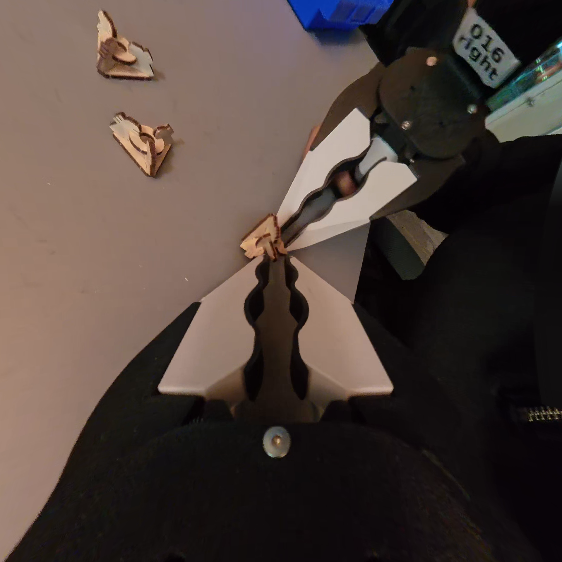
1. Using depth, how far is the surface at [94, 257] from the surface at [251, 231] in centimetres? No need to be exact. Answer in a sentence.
The real-world distance between the surface at [94, 257] and the surface at [251, 231] is approximately 9 centimetres.
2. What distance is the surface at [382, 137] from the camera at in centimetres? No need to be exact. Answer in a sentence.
The surface at [382, 137] has a depth from the camera of 17 centimetres.
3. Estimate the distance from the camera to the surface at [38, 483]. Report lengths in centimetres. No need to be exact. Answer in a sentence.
The distance from the camera to the surface at [38, 483] is 9 centimetres.
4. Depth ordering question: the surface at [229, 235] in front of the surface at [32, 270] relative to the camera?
no
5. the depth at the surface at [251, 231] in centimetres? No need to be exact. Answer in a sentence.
The camera is separated from the surface at [251, 231] by 16 centimetres.
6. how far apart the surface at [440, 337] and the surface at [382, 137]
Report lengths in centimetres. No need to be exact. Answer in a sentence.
Measured in 3D, the distance from the surface at [440, 337] to the surface at [382, 137] is 16 centimetres.
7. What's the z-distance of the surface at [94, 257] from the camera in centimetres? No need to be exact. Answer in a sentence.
Measured from the camera, the surface at [94, 257] is 11 centimetres away.
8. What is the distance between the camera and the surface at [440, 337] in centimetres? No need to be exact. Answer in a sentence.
The surface at [440, 337] lies at roughly 20 centimetres from the camera.
